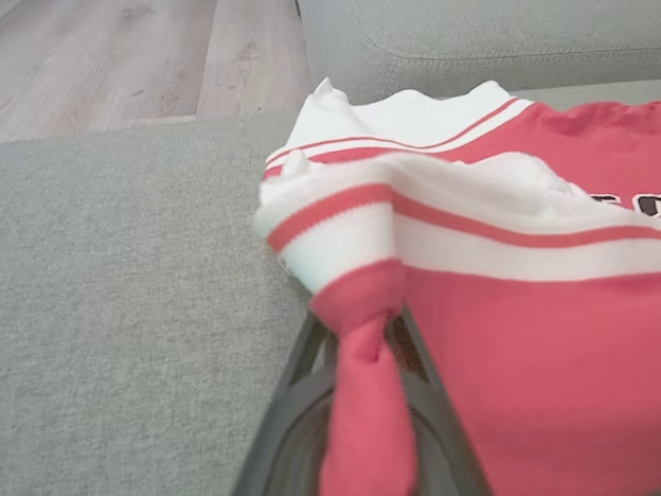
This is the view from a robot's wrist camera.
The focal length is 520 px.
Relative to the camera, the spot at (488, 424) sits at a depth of 0.118 m.
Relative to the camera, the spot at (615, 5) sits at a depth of 0.567 m.
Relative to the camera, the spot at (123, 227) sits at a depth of 0.248 m.
